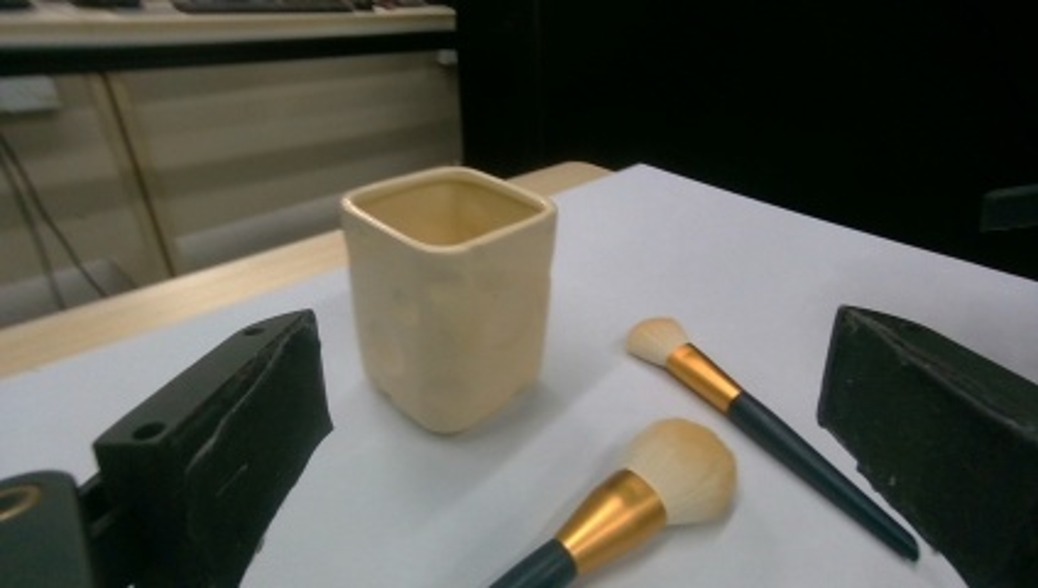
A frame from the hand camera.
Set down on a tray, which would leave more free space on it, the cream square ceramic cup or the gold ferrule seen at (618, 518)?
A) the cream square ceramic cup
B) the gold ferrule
B) the gold ferrule
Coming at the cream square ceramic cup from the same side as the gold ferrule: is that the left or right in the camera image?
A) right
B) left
A) right
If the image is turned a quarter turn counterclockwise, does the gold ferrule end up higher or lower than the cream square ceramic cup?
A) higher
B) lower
A) higher
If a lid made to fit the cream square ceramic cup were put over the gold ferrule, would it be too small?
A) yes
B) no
B) no
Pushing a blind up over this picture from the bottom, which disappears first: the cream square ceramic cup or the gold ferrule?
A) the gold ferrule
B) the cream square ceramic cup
A) the gold ferrule
